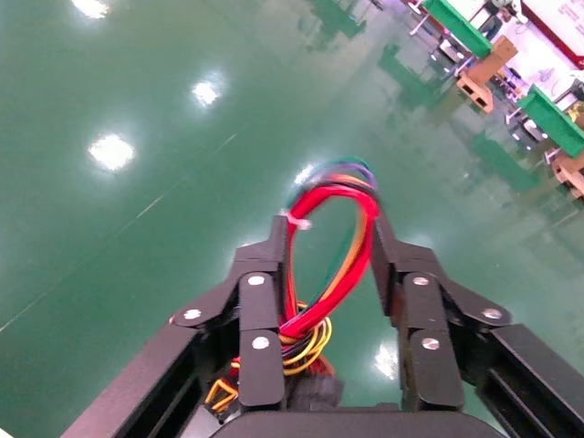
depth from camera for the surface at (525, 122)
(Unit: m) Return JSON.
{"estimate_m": 4.79}

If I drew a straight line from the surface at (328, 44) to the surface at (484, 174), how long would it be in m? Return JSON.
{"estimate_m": 1.70}

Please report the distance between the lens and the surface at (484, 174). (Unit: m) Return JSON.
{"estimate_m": 3.33}

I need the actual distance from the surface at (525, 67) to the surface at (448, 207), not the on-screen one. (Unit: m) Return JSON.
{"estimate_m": 3.74}

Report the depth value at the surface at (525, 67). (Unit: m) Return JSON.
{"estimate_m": 5.17}

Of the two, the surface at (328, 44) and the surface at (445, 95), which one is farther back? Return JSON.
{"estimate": "surface at (445, 95)"}

